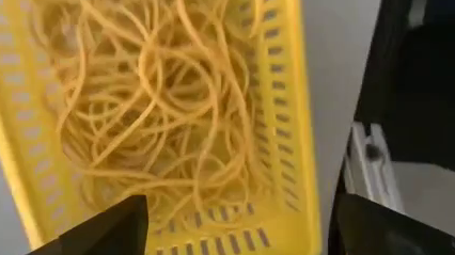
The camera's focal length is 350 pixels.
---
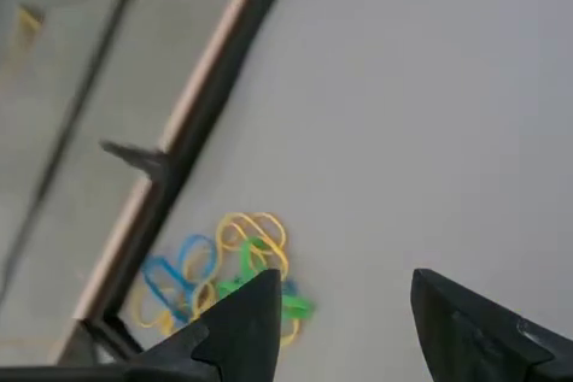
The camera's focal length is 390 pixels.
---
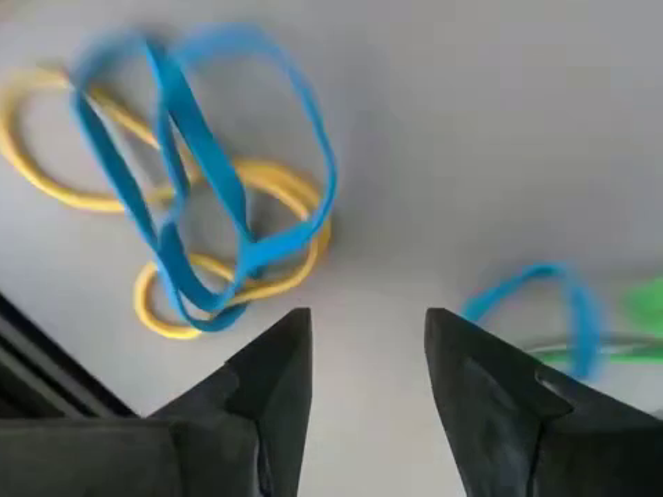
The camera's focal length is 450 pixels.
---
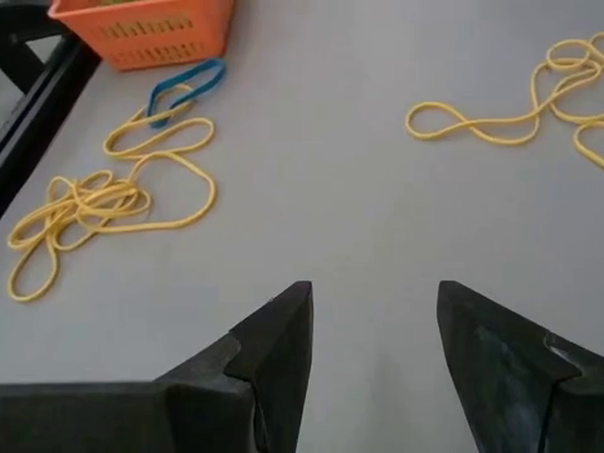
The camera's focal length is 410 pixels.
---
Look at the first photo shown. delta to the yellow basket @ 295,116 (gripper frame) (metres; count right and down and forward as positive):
0.024, -0.021, 0.040
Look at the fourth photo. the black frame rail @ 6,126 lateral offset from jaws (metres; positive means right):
-0.245
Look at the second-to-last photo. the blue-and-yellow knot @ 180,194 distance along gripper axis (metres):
0.008
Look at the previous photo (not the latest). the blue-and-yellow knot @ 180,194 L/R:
left
